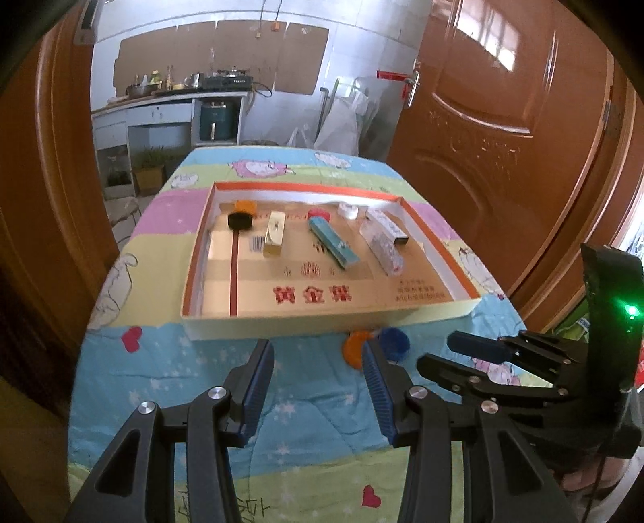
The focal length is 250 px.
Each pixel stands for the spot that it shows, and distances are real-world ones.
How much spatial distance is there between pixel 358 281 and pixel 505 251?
54.4 cm

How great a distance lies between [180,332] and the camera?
0.179m

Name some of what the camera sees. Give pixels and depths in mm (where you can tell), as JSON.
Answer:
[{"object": "brown door", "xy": [503, 141], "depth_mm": 464}, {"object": "caps", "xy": [356, 348]}, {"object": "kitchen counter", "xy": [169, 108], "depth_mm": 1050}]

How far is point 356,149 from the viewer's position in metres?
1.354

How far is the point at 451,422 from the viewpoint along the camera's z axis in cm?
6.6

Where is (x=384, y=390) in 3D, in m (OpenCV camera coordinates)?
(0.023, 0.040, 0.081)

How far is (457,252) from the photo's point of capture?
36.8 centimetres

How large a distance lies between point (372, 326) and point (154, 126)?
206.0 centimetres

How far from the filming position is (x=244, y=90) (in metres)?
1.137

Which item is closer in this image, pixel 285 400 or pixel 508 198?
pixel 285 400

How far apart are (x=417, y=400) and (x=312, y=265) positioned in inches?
7.96

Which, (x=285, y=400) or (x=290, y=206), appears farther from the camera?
(x=290, y=206)

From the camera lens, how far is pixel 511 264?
1.686 feet

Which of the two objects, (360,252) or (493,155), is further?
(493,155)

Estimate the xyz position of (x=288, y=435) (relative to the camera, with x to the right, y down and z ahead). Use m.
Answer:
(-0.022, 0.106, 0.146)

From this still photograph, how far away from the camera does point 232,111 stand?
1.293 meters

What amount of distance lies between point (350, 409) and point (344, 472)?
50 mm

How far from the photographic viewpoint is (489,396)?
0.333ft
